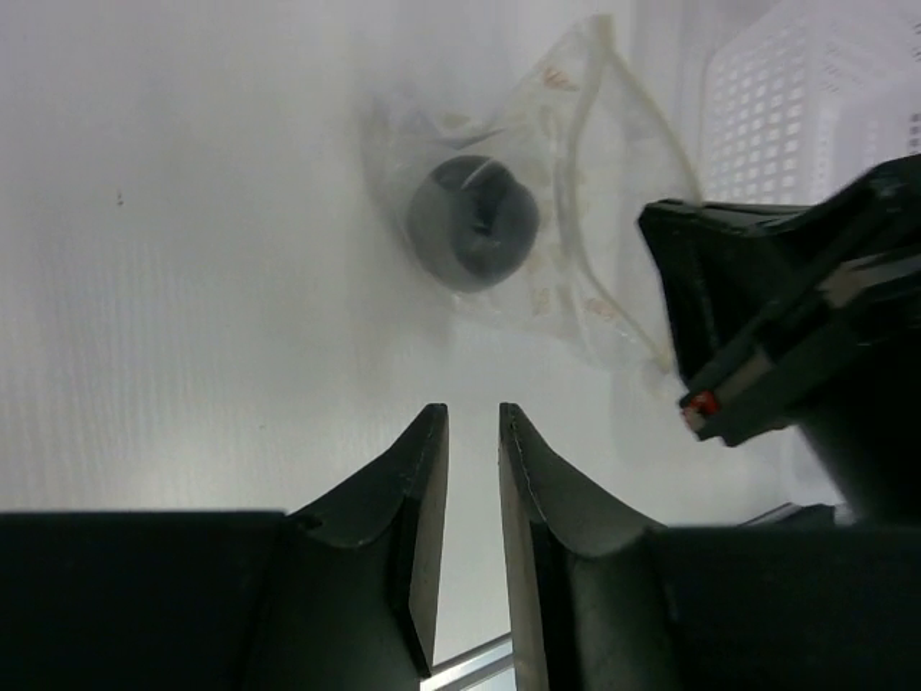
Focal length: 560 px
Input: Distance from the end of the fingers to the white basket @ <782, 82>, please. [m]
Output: 0.324 metres from the fingertips.
